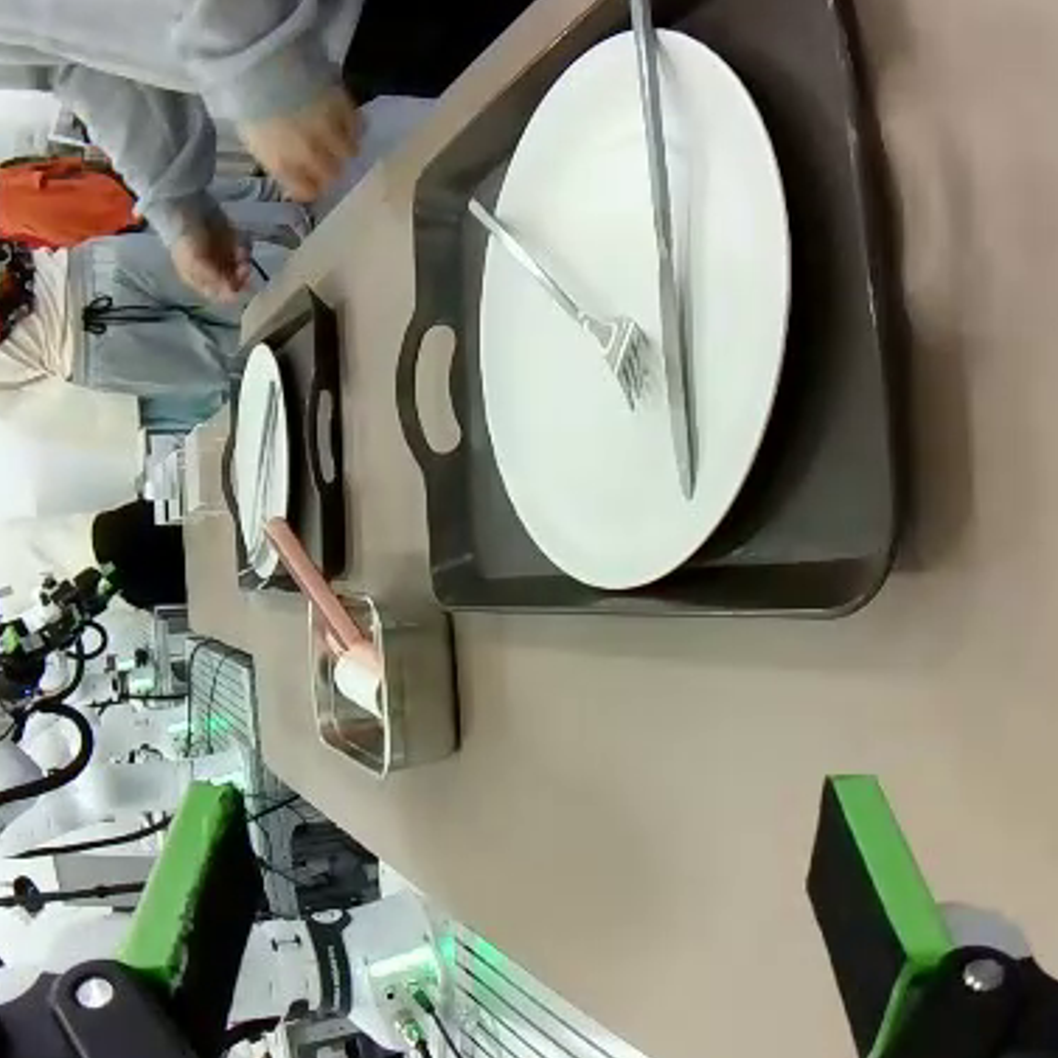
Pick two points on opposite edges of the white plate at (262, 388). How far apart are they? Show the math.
Actual size ≈ 26.9 cm
Opposite edges: (260, 346), (260, 579)
Size in the image = 579 - 346 = 233 px
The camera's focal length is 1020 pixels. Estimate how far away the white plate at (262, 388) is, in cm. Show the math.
Distance = focal length × actual size / size in the image = 1020 × 26.9 / 233 = 117.8 cm
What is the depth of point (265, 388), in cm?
111.0
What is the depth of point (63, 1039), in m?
0.09
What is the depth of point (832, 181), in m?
0.36
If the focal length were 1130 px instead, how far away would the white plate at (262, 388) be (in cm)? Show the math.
Distance = focal length × actual size / size in the image = 1130 × 26.9 / 233 = 130.5 cm
